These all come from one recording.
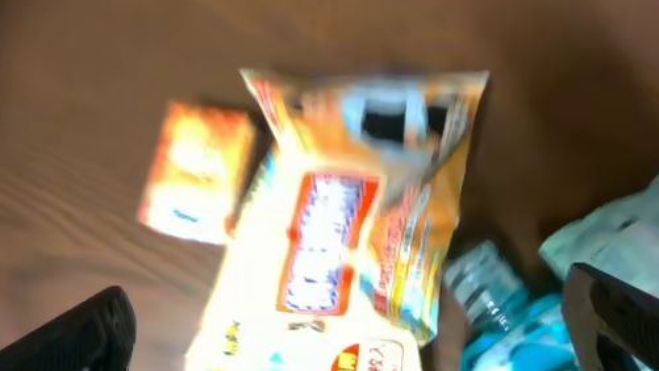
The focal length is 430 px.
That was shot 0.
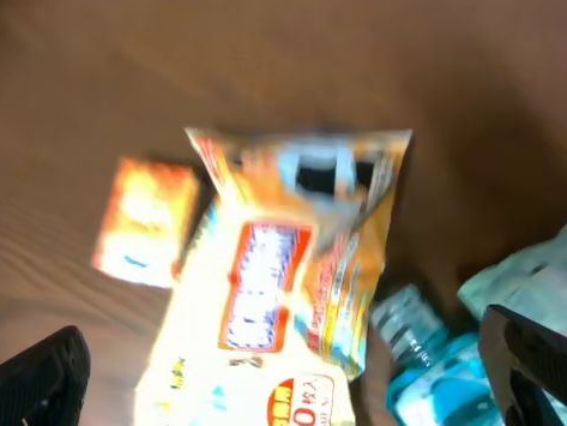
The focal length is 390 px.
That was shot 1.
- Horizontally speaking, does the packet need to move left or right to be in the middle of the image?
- right
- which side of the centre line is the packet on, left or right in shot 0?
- left
